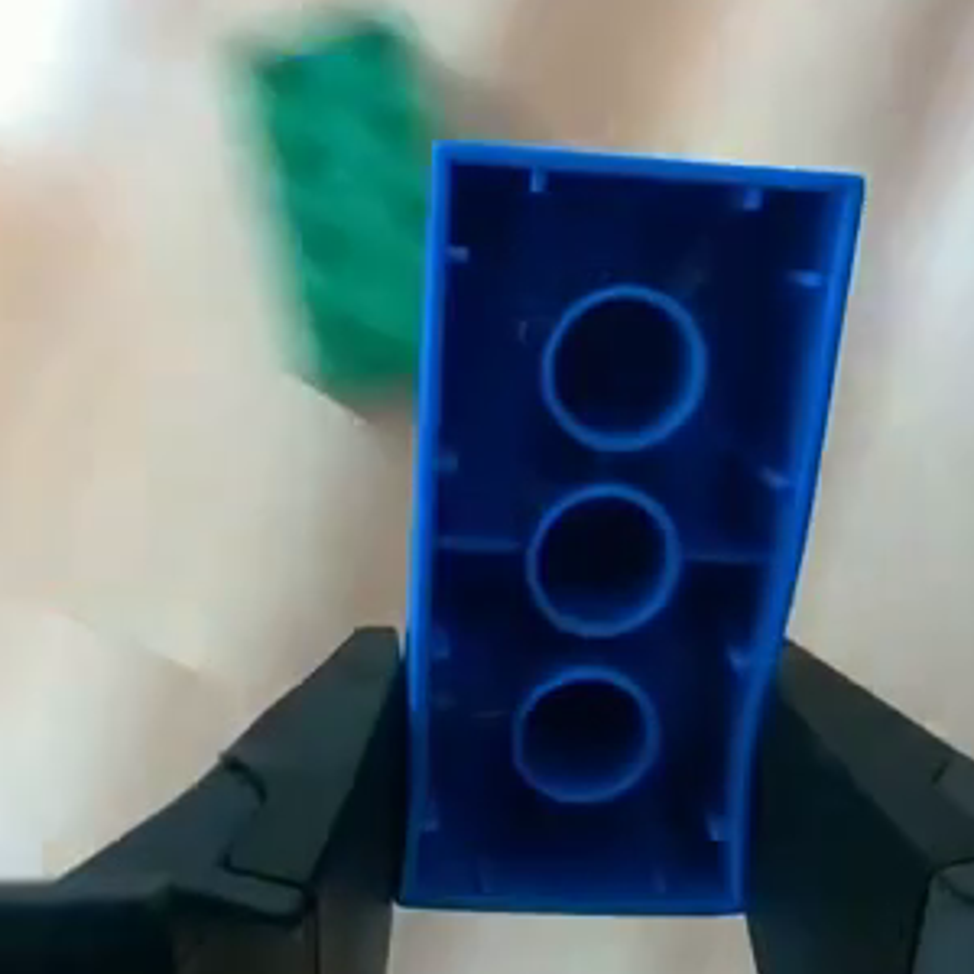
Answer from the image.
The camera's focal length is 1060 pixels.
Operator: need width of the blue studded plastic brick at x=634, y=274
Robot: ~3.0 cm
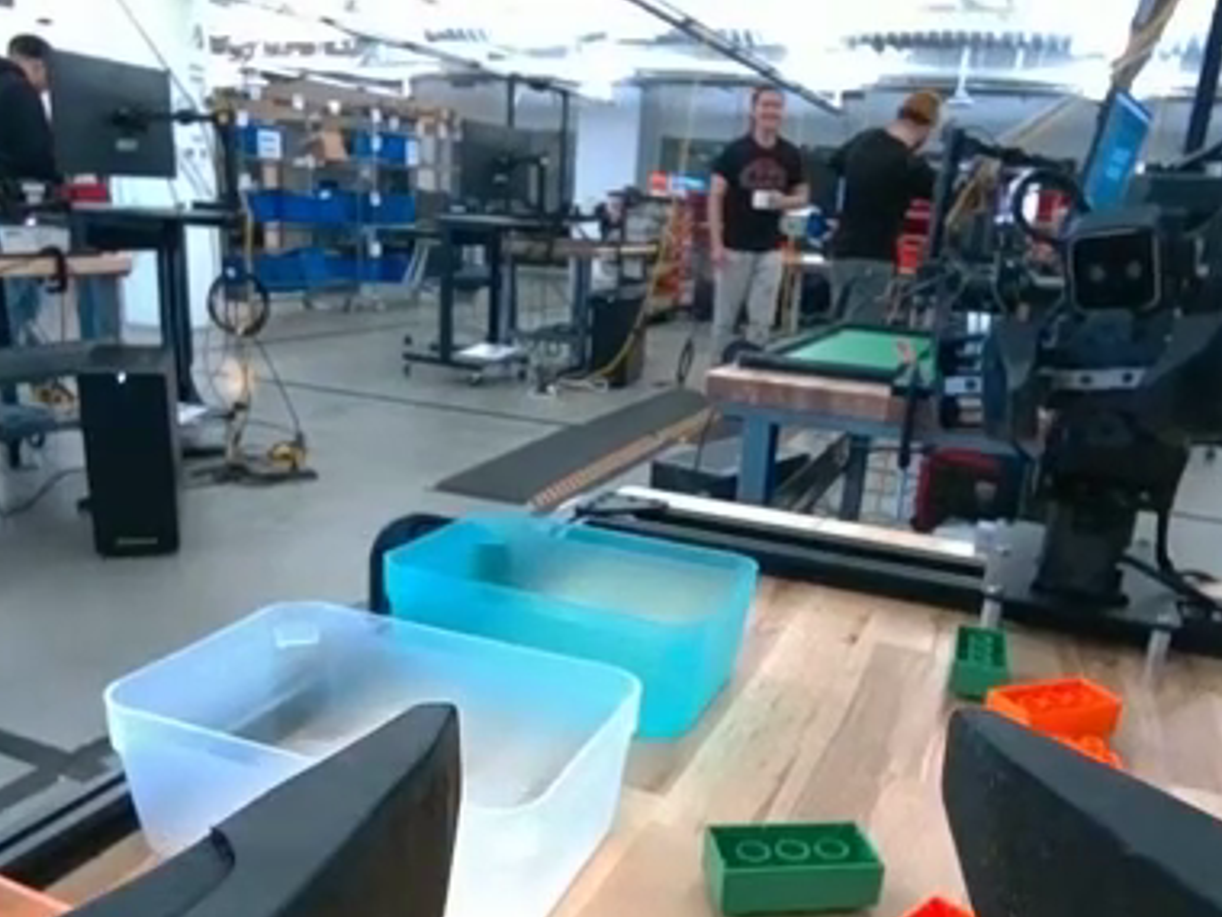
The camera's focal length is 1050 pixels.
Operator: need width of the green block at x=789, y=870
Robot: ~3.3 cm
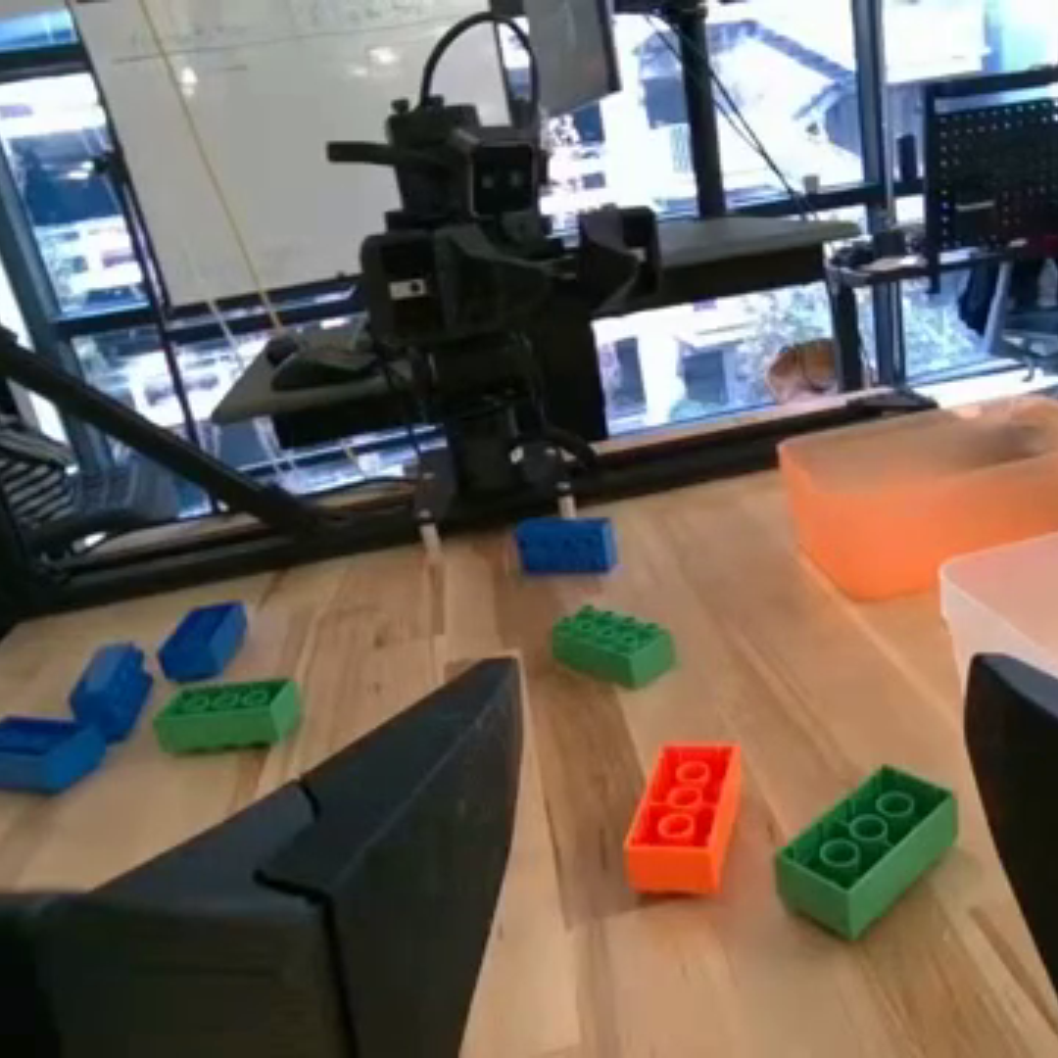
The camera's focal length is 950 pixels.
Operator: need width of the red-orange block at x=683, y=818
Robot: ~3.5 cm
